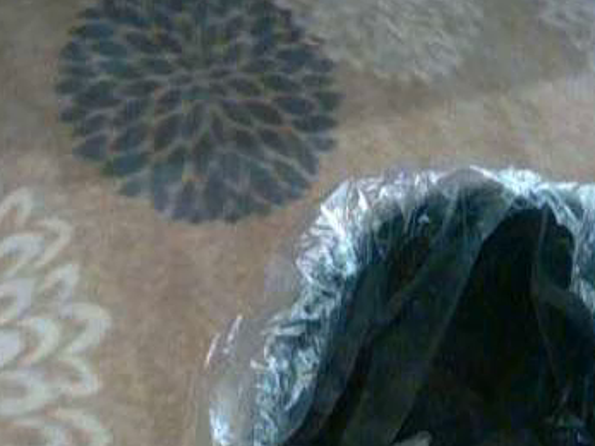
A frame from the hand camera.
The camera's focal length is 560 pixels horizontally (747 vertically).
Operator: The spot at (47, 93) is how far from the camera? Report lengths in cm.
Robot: 66.8
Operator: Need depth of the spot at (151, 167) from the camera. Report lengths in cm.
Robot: 65.2
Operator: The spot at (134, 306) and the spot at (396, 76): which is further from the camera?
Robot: spot at (396, 76)
